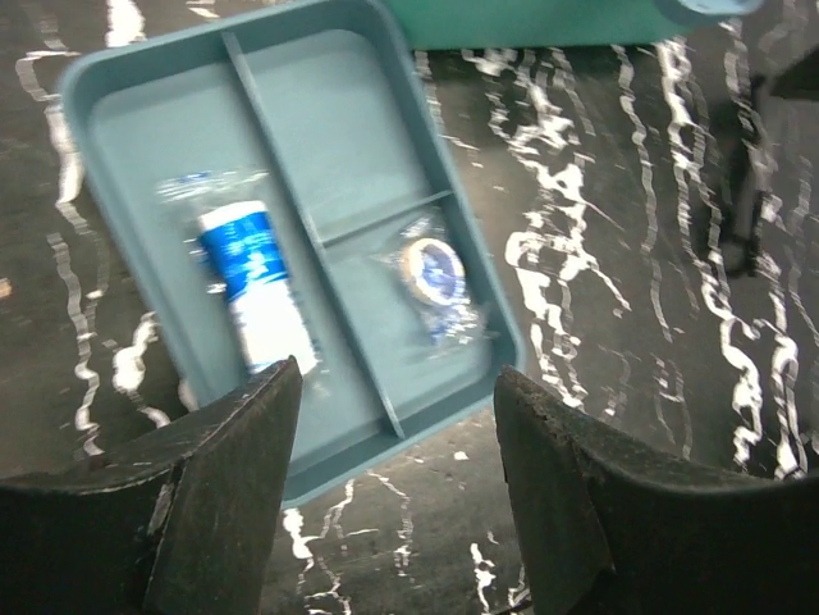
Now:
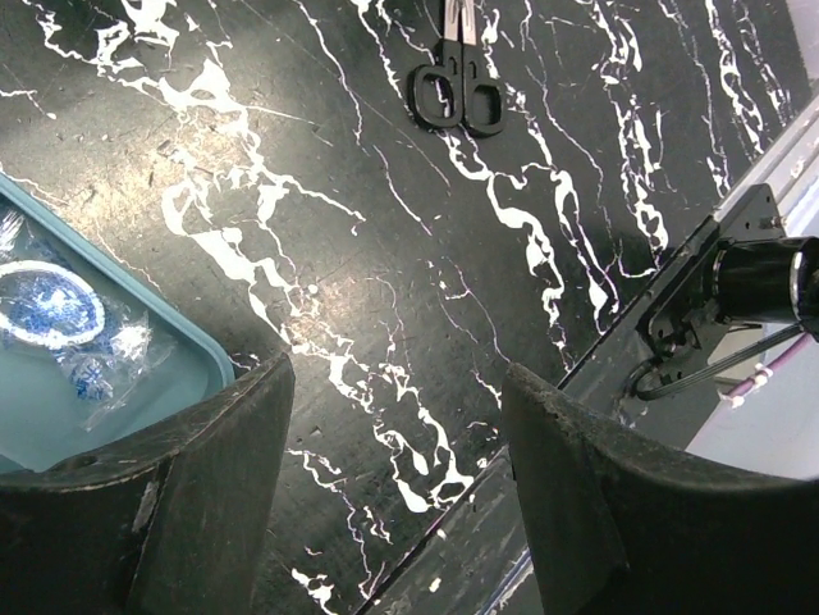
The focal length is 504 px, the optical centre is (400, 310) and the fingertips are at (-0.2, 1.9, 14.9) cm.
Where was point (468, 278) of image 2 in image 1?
[685, 388]
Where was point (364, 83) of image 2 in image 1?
[664, 215]
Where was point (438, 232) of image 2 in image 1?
[674, 341]
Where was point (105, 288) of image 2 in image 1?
[466, 278]
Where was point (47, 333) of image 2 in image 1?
[434, 289]
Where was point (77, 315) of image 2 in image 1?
[449, 286]
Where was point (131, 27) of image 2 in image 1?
[540, 130]
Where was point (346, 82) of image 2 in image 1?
[653, 210]
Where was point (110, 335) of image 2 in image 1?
[456, 307]
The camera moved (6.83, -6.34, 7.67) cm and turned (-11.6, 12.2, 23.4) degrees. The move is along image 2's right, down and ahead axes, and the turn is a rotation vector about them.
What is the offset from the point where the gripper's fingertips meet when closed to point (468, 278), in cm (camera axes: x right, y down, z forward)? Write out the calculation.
Match in image 1: (685, 388)
Lens distortion: small
Without the rotation = (685, 388) rotated by (11.6, -12.2, -23.4) degrees = (548, 196)
Parallax in y = 196 - 278 = -82 px
Pixels from centre = 196 - 310 = -114 px
Depth = (focal length * move down - pixels from centre * move ahead) / parallax = (504 * (-6.34) - (-114) * 7.67) / (-82) = (-3195.36 - (-874.38)) / (-82) = -2320.98 / (-82) = 28.3 cm
Right of the camera = (x - centre x) * depth / focal length = (468 - 400) * 28.3 / 504 = 3.8 cm
Down from the camera = (y - centre y) * depth / focal length = (278 - 310) * 28.3 / 504 = -1.8 cm
From the fingertips = (right, down, depth) - fingertips = (3.8, -1.8, 28.3) - (-0.2, 1.9, 14.9) = (4.0, -3.7, 13.4) cm
Would closing now pinch that exact spot? no
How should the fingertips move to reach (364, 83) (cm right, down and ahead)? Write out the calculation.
Match in image 1: (664, 215)
Lens distortion: small
Without the rotation = (664, 215) rotated by (11.6, -12.2, -23.4) degrees = (478, 39)
Parallax in x = 478 - 364 = 114 px
Pixels from centre = 478 - 400 = 78 px
Depth = (focal length * move right - pixels from centre * move ahead) / parallax = (504 * 6.83 - 78 * 7.67) / 114 = (3442.32 - 598.26) / 114 = 2844.06 / 114 = 24.9 cm
Right of the camera = (x - centre x) * depth / focal length = (364 - 400) * 24.9 / 504 = -1.8 cm
Down from the camera = (y - centre y) * depth / focal length = (83 - 310) * 24.9 / 504 = -11.2 cm
From the fingertips = (right, down, depth) - fingertips = (-1.8, -11.2, 24.9) - (-0.2, 1.9, 14.9) = (-1.6, -13.1, 10.0) cm
Would closing now pinch that exact spot? no
